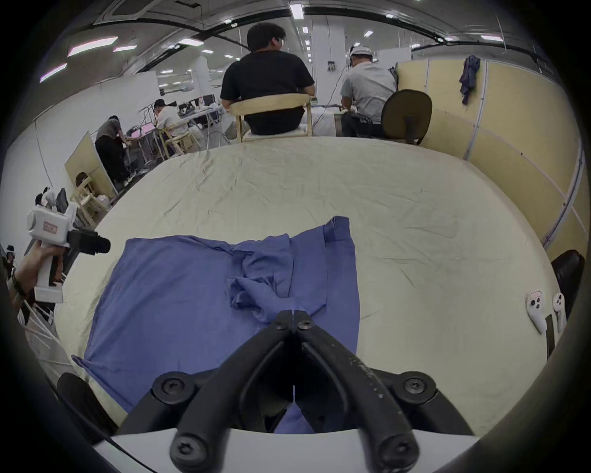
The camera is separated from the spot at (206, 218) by 15 in.
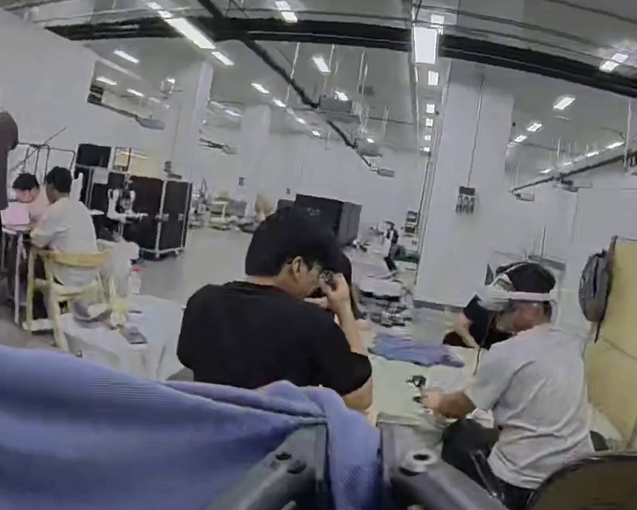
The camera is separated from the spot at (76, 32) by 258 in.
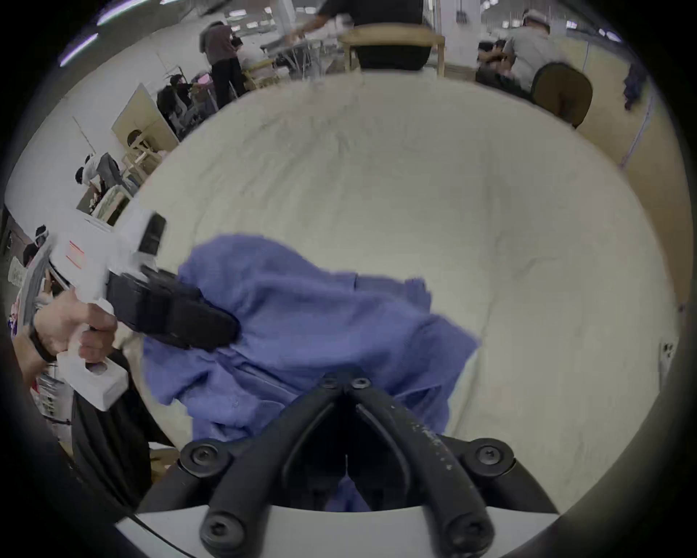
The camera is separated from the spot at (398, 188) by 8 in.
